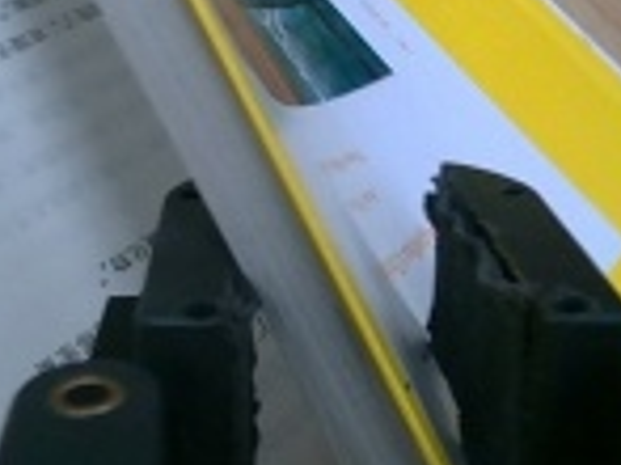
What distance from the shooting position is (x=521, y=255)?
86 mm

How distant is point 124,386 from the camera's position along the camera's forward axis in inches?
2.73

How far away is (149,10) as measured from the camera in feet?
0.30

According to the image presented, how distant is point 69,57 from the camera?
0.15 meters

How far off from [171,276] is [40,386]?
17 millimetres

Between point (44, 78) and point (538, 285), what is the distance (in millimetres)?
98

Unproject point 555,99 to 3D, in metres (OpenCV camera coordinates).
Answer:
(0.052, -0.028, 0.196)

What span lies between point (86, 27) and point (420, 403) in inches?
3.90

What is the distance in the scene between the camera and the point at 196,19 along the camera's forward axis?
0.09 m

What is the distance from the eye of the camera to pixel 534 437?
78 mm

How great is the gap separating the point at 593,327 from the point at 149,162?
0.09 meters

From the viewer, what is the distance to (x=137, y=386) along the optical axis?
0.228 feet

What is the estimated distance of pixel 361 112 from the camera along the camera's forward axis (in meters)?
0.17

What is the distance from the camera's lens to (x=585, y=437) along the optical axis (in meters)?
0.08

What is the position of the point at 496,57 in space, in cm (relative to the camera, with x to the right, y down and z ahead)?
(3.9, -3.7, 19.5)

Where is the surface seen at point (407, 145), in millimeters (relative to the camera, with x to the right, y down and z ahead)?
(18, -16, 172)
